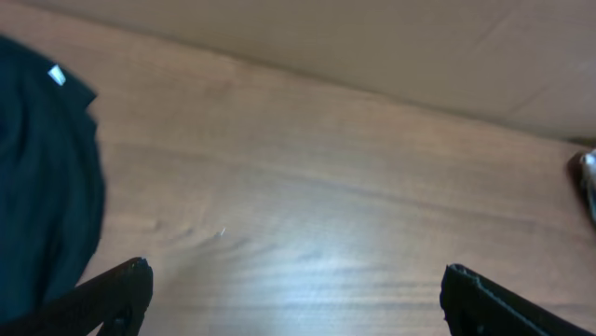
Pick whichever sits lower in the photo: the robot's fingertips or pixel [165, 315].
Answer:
pixel [165, 315]
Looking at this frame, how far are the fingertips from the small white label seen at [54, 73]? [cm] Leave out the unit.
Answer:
43.4
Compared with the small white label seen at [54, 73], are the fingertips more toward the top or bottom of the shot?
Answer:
bottom
